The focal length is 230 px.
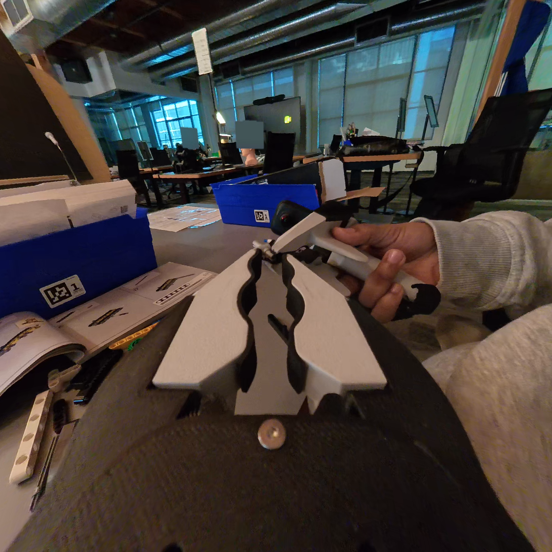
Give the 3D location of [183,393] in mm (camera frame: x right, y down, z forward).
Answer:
(-25, 31, 62)

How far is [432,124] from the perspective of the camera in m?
2.386

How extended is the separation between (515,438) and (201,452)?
138 millimetres

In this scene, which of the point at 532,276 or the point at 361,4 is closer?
the point at 532,276

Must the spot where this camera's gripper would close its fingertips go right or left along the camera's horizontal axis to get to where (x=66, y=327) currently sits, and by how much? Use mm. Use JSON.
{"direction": "left", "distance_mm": 242}

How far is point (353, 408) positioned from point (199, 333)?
52mm

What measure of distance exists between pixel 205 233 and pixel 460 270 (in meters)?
0.500

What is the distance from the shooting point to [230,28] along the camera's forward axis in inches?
161.43

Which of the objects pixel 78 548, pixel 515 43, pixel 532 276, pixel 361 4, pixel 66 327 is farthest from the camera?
pixel 361 4

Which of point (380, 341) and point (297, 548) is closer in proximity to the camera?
point (297, 548)

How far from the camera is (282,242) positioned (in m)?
0.154

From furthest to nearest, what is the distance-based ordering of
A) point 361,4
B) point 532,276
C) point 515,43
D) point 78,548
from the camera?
1. point 361,4
2. point 515,43
3. point 532,276
4. point 78,548

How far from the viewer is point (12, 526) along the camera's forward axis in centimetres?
12.7

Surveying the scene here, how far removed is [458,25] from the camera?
14.451 feet

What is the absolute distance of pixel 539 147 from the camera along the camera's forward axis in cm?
313.6

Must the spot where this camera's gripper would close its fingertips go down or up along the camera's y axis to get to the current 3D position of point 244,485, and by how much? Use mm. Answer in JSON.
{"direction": "down", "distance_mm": 53}

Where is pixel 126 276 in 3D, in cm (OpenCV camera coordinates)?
(-23.5, 0.1, 36.3)

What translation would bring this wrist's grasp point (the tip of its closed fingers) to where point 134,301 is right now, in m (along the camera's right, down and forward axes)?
(-0.190, 0.048, 0.158)

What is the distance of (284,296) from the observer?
30.3cm

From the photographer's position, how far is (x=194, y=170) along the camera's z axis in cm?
245.7

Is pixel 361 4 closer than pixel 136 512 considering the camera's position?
No

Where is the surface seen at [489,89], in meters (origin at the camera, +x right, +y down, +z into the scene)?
(1.703, -1.490, 1.850)

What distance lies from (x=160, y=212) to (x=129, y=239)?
0.527m

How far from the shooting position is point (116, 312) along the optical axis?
287 millimetres

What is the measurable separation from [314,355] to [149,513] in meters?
0.049

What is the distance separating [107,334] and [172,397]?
0.796ft

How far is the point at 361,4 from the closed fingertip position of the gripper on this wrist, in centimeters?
565.2
